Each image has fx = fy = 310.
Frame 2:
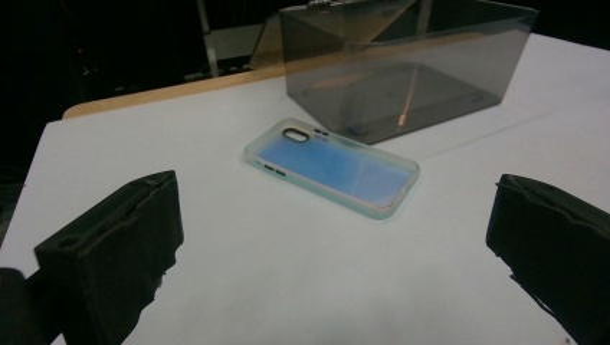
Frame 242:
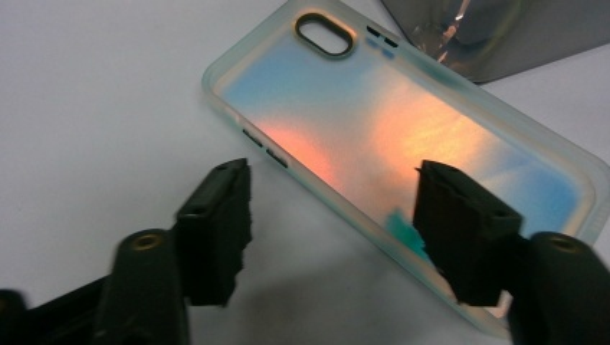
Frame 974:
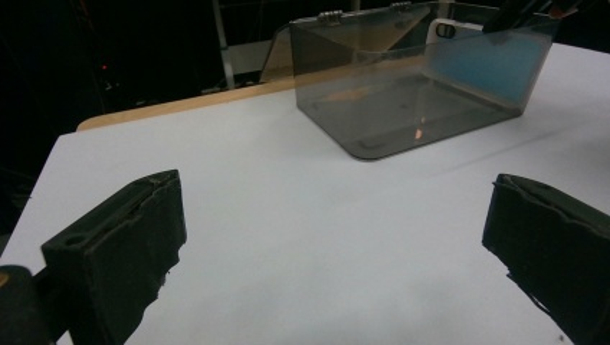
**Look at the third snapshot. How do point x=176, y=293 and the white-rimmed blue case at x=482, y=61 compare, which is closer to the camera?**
point x=176, y=293

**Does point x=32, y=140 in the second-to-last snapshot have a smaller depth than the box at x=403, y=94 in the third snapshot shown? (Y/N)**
Y

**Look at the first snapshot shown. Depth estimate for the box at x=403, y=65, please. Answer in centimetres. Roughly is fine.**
27

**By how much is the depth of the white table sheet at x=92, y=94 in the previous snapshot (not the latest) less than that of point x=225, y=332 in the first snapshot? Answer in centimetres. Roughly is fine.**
3

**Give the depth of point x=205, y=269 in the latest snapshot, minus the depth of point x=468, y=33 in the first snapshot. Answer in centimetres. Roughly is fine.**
-8

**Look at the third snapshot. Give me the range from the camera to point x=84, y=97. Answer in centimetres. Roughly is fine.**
119

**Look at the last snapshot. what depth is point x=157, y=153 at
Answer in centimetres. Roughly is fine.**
32

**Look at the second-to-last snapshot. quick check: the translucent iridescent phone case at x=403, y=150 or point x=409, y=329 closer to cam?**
point x=409, y=329

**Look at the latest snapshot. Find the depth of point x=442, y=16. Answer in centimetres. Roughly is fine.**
42

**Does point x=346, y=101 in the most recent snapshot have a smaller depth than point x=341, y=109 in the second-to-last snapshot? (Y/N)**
N

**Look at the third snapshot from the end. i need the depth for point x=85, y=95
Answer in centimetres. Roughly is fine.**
127

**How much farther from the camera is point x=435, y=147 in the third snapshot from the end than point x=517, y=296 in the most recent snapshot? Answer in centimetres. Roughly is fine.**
13

